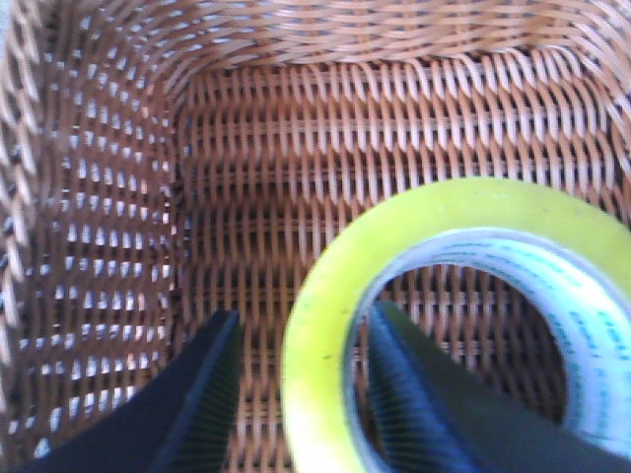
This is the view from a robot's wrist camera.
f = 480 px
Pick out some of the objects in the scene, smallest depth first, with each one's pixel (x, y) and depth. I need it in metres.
yellow tape roll: [571, 258]; 0.132 m
brown wicker basket: [166, 165]; 0.198 m

